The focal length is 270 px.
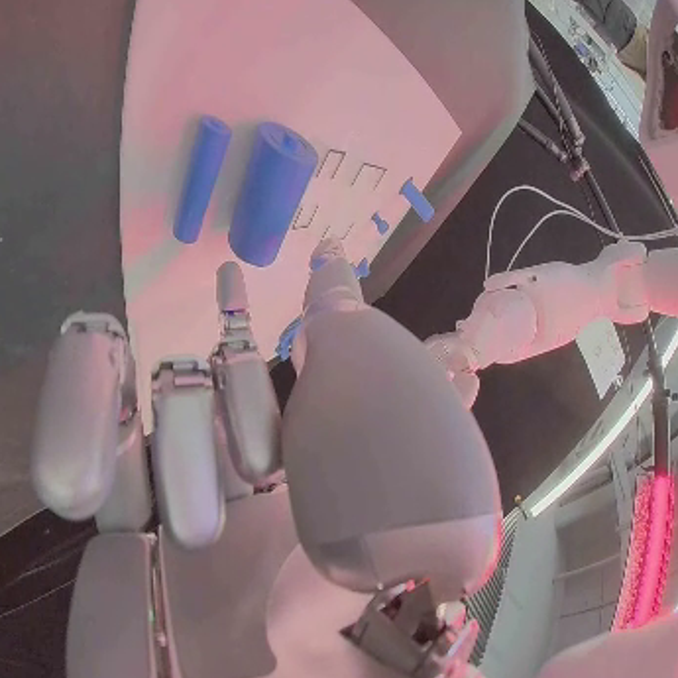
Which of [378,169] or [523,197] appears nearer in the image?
[378,169]

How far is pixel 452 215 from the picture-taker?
0.721m

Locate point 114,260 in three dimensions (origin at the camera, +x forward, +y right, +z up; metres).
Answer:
(0.101, -0.111, 0.032)

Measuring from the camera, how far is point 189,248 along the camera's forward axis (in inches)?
5.25

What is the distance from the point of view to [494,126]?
0.404 m

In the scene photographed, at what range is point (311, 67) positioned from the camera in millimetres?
102

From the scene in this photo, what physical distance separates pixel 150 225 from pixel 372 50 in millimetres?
141

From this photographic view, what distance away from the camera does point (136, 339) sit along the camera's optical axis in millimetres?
148

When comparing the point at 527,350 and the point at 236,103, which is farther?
the point at 527,350

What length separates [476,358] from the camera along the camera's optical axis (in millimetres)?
393

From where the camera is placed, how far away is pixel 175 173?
3.69 inches

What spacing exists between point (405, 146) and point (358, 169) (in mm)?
65

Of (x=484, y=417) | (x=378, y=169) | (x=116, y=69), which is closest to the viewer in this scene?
(x=116, y=69)

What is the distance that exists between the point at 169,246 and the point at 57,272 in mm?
60

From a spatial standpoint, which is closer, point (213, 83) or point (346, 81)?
point (213, 83)

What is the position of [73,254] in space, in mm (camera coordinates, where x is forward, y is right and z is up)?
(79, -118, 31)

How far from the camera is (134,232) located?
9.7cm

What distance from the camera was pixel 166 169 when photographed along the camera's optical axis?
0.089 m

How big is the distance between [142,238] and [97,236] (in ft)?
0.074

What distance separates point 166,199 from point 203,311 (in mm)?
101

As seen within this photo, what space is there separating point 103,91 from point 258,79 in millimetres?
63

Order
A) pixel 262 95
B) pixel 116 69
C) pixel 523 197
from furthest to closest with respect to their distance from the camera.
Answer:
pixel 523 197 → pixel 262 95 → pixel 116 69

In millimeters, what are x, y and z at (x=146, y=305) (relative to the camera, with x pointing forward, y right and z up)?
(136, -118, 17)
